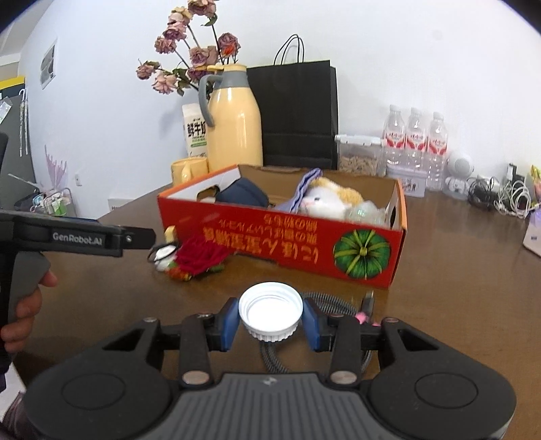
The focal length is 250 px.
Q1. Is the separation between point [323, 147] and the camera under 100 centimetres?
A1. yep

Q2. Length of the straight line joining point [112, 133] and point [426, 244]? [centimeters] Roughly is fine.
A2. about 137 centimetres

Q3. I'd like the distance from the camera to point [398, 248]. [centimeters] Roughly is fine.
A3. about 22 centimetres

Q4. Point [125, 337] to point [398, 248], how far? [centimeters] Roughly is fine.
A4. about 23 centimetres

